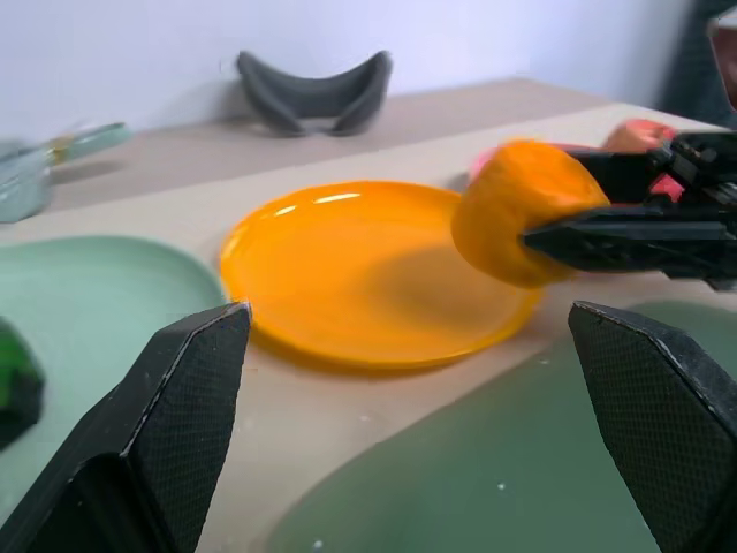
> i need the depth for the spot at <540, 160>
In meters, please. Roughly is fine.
Its depth is about 0.21m.
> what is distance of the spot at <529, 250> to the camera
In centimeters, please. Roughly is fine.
21cm from the camera.
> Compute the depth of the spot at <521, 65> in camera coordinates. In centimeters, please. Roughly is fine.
The camera is 78cm from the spot at <521, 65>.
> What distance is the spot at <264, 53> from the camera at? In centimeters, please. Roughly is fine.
54cm, roughly.
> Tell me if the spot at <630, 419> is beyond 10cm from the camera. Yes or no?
no
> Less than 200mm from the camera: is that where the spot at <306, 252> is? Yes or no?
no
